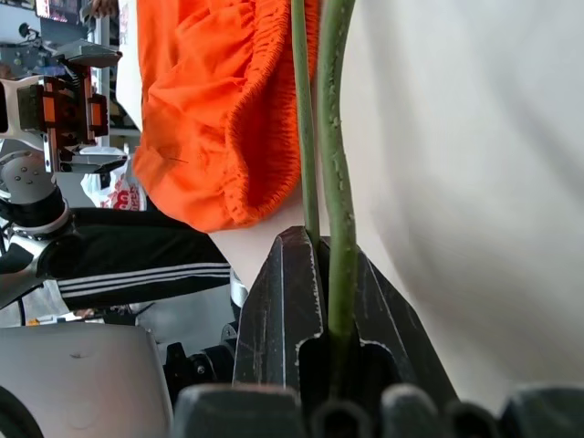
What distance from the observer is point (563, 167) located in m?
0.079

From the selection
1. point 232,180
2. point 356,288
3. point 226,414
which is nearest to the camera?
point 226,414

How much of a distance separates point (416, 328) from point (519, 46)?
0.074m

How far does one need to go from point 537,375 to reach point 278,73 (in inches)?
5.57

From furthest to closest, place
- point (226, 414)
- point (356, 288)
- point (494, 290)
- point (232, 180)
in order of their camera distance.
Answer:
point (232, 180) → point (494, 290) → point (356, 288) → point (226, 414)

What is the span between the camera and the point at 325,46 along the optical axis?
0.062m

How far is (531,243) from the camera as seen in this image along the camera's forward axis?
8.5 centimetres

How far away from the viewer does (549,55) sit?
0.081 m

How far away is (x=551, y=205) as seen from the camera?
0.081 meters

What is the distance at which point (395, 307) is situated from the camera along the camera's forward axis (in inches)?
2.54

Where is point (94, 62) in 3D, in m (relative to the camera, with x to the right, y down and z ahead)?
(-0.140, -0.114, 0.260)

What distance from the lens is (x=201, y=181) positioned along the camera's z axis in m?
0.220

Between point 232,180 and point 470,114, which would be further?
point 232,180

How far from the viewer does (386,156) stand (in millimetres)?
123

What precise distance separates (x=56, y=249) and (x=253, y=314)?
439mm

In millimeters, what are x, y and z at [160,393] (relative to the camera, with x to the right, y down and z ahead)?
(-99, 138, 279)

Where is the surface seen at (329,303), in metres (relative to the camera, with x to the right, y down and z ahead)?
(0.007, 0.015, 0.062)

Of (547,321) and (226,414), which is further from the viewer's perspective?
(547,321)

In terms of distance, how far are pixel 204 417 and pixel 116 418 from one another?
25.2 centimetres

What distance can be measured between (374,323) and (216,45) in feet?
0.617

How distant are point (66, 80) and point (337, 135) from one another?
294 millimetres

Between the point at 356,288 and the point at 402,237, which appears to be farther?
the point at 402,237

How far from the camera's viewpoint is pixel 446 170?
10.4cm
